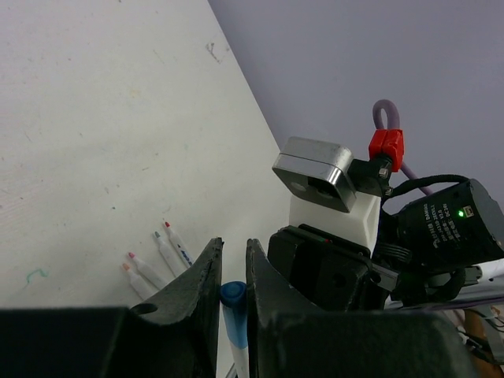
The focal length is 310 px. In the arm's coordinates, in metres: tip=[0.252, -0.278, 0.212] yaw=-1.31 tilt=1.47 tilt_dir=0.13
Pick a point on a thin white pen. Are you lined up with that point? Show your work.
Thin white pen: at (167, 251)
Where the gripper would land if lowered vertically: (55, 302)
Error right in the image ≈ 0.102 m
Error up in the image ≈ 0.076 m
Image right, in the arm's axes = (cos(yaw), sin(yaw)) = (cos(-1.31), sin(-1.31)) = (0.258, -0.966)
Image up, in the arm's axes = (-sin(yaw), cos(yaw)) = (0.966, 0.258)
Move = error right * image right + error up * image up = 0.102 * (0.258, -0.966) + 0.076 * (0.966, 0.258) = (0.100, -0.079) m
New position = tip + move = (0.252, -0.278) + (0.100, -0.079) = (0.352, -0.357) m
Distance to move = sqrt(0.100^2 + (-0.079)^2) = 0.127 m
Lined up (within 0.02 m)? 0.127 >= 0.02, so no
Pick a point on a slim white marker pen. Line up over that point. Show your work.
Slim white marker pen: at (144, 268)
Where the gripper would land if lowered vertically: (55, 302)
Error right in the image ≈ 0.075 m
Error up in the image ≈ 0.049 m
Image right, in the arm's axes = (cos(yaw), sin(yaw)) = (cos(-1.31), sin(-1.31)) = (0.258, -0.966)
Image up, in the arm's axes = (-sin(yaw), cos(yaw)) = (0.966, 0.258)
Move = error right * image right + error up * image up = 0.075 * (0.258, -0.966) + 0.049 * (0.966, 0.258) = (0.067, -0.060) m
New position = tip + move = (0.252, -0.278) + (0.067, -0.060) = (0.319, -0.338) m
Distance to move = sqrt(0.067^2 + (-0.060)^2) = 0.090 m
Already lined up (within 0.02 m)? 0.090 >= 0.02, so no
